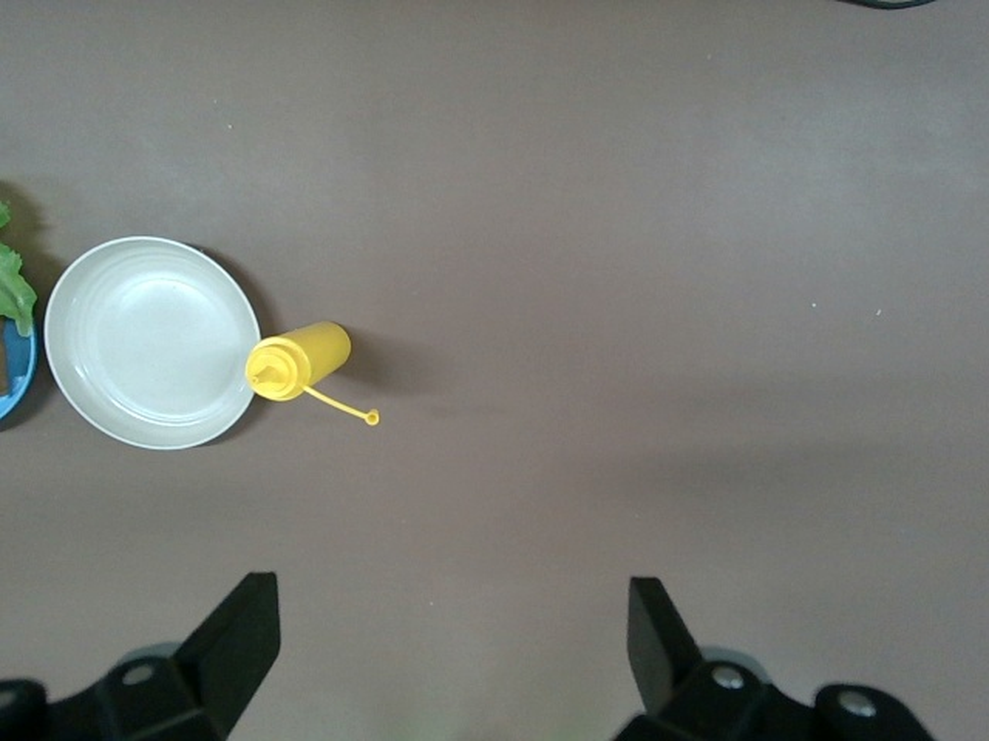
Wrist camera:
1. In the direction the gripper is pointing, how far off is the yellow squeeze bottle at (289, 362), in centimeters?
27.5 centimeters.
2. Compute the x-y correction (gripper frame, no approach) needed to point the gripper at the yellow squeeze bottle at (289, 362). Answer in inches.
Left: 5.4 inches and up: 1.4 inches.
